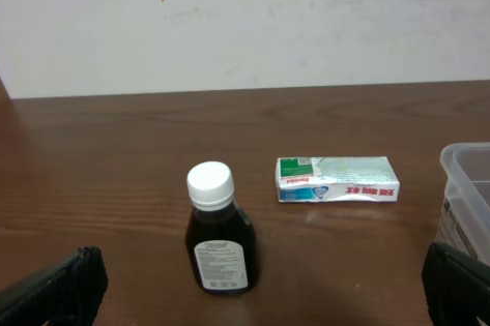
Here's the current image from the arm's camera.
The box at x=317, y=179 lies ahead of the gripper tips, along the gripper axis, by 21 centimetres.
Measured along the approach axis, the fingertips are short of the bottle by 11 centimetres.
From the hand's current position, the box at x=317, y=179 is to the right.
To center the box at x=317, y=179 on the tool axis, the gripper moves 6 centimetres to the right and 11 centimetres down.
